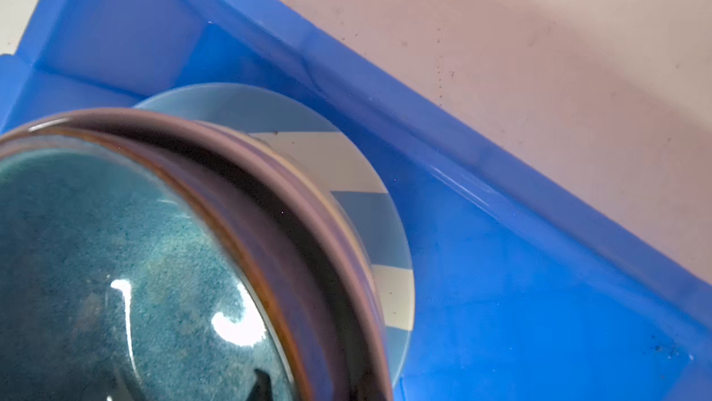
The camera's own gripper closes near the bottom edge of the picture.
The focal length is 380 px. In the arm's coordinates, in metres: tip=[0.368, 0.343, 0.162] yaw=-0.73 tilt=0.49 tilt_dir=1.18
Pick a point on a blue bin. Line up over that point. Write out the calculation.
Blue bin: at (597, 389)
Where the gripper would land: (309, 393)
Error right in the picture ≈ 0.138 m
Error up in the picture ≈ -0.061 m
Picture right, in the arm's axes = (cos(yaw), sin(yaw)) = (cos(-0.73), sin(-0.73)) = (0.745, -0.667)
Picture up, in the arm's axes = (-sin(yaw), cos(yaw)) = (0.667, 0.745)
Move = error right × picture right + error up × picture up = 0.138 × (0.745, -0.667) + (-0.061) × (0.667, 0.745) = (0.062, -0.137) m
New position = tip + move = (0.368, 0.343) + (0.062, -0.137) = (0.430, 0.206) m
Distance to move = √(0.062² + (-0.137)²) = 0.150 m
Lined up before the move (within 0.02 m)? 0.150 ≥ 0.02, so no
